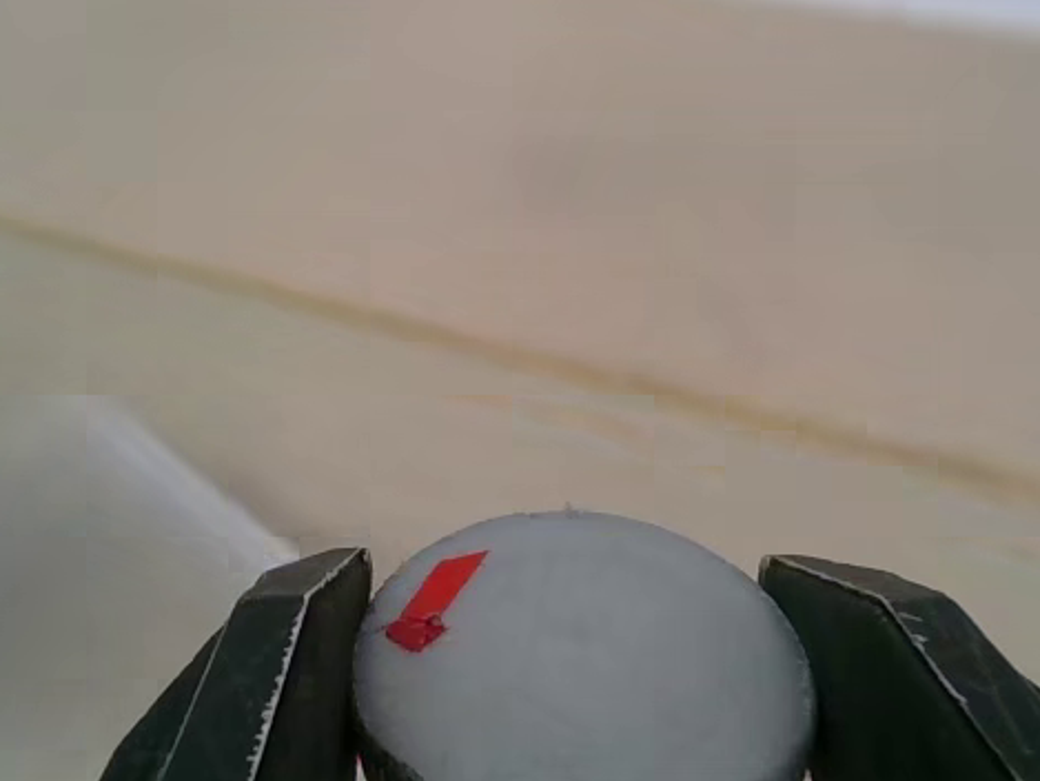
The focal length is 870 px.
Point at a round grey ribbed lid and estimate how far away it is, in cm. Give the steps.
Position in the image: (584, 704)
Opposite edges: (354, 673), (811, 749)
Size in the image = √((811 − 354)² + (749 − 673)²) = 463 px
True size ≈ 4.4 cm
Distance = focal length × true size / size in the image = 870 × 4.4 / 463 = 8.3 cm
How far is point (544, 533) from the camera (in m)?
0.098
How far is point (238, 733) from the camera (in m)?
0.063
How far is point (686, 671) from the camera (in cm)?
8.2
